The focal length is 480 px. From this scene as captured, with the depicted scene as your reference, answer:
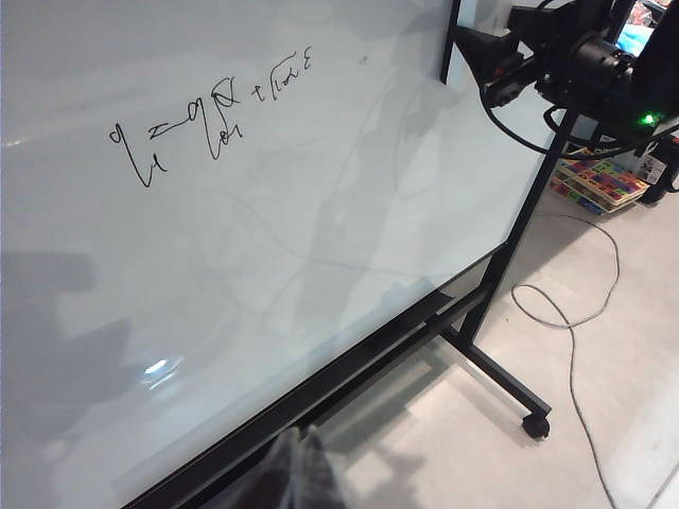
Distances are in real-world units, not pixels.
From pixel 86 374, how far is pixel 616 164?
8.010 ft

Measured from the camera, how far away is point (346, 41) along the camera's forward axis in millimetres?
390

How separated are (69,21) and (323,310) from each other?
1.389ft

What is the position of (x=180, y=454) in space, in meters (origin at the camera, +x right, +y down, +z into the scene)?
(-0.194, 0.230, 0.560)

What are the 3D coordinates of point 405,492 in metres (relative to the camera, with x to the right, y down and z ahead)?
(0.136, 0.565, 1.153)

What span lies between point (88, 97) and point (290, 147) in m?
0.17

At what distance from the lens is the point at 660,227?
6.992ft

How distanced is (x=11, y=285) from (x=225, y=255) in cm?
16.2

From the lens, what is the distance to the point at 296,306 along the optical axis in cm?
56.1

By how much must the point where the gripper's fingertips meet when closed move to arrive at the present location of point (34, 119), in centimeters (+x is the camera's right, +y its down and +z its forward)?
(-16.4, -11.3, 17.1)

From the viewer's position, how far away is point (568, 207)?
2153 mm

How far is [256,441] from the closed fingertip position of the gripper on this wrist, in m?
0.57

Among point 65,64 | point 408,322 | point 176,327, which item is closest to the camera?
point 65,64

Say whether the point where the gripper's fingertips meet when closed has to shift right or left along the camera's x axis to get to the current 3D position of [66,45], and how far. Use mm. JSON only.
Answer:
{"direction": "left", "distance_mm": 141}

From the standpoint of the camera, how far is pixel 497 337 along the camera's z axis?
1.54m

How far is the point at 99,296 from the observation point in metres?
0.36

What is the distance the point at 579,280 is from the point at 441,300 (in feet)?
3.81

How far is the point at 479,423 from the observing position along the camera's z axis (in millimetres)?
1309

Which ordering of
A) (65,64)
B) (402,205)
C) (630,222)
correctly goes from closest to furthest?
(65,64) → (402,205) → (630,222)

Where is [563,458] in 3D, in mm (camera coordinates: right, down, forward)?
(563, 531, 1267)

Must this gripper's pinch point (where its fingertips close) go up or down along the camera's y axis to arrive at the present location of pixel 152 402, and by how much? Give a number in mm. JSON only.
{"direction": "down", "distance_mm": 104}

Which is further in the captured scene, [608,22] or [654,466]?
[654,466]

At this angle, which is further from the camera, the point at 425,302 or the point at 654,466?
the point at 654,466

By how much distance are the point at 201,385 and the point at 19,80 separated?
34.8cm

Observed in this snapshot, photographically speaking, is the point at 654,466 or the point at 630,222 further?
the point at 630,222

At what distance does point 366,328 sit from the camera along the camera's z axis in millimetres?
739

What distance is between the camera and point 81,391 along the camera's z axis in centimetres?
39.8
